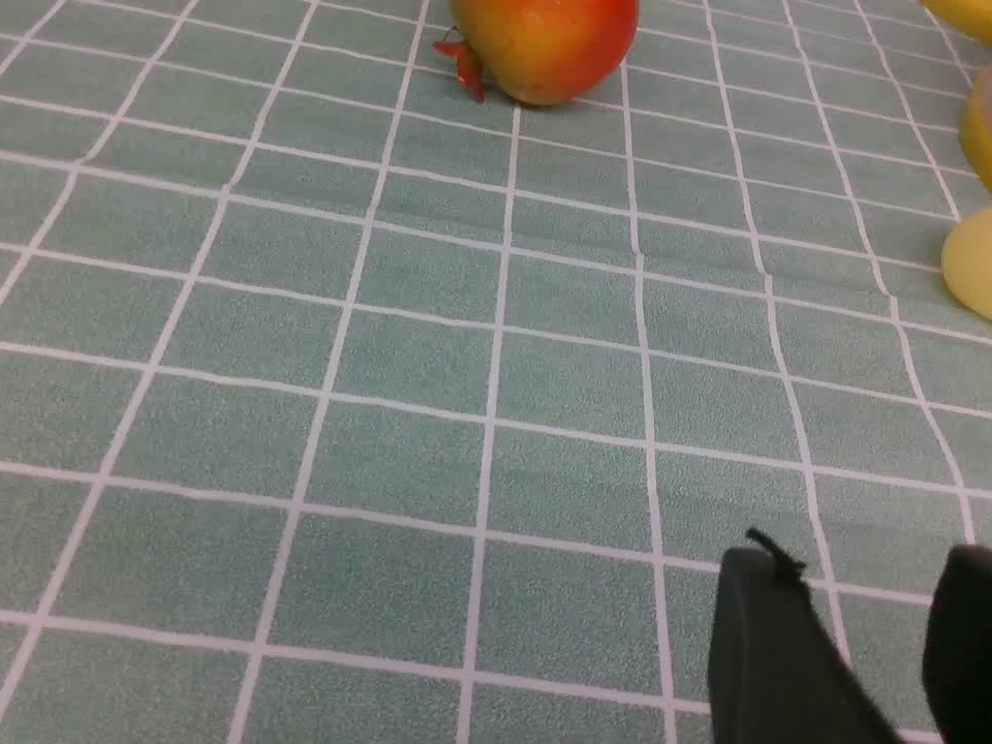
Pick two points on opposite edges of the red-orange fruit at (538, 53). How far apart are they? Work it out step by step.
True span ≈ 7.7 cm
Edges: (441, 53), (626, 53)
Apparent span = 626 - 441 = 185 px
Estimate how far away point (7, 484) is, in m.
0.22
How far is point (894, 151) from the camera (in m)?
0.42
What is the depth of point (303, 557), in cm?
22.1
